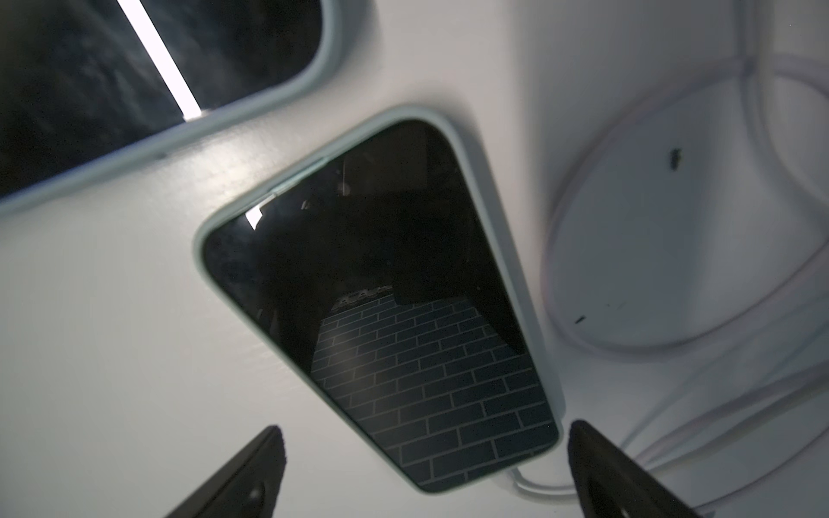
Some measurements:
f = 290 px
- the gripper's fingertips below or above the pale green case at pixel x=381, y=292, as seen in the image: below
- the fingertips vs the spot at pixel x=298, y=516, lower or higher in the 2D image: higher
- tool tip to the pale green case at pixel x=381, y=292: 0.045 metres
